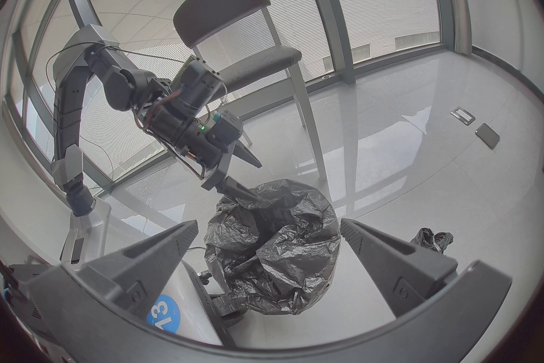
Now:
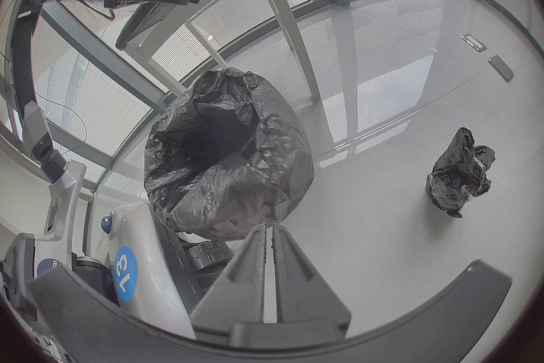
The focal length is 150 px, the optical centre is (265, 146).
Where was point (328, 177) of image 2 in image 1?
hidden
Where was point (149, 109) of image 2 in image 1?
[163, 149]
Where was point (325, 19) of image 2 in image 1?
[334, 95]
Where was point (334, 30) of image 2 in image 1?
[341, 109]
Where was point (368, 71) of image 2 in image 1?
[367, 156]
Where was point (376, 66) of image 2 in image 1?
[374, 151]
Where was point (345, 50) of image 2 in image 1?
[349, 133]
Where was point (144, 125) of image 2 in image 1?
[155, 162]
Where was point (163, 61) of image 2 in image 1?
hidden
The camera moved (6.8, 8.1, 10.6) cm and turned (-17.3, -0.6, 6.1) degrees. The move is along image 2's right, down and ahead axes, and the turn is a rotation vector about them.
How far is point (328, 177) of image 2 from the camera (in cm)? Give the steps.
Match in image 1: hidden, so can't triangulate
Depth ≈ 32.2 cm
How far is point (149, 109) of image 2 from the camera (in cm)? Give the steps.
Match in image 1: (163, 149)
Lens distortion: too large to triangulate
Depth ≈ 111.0 cm
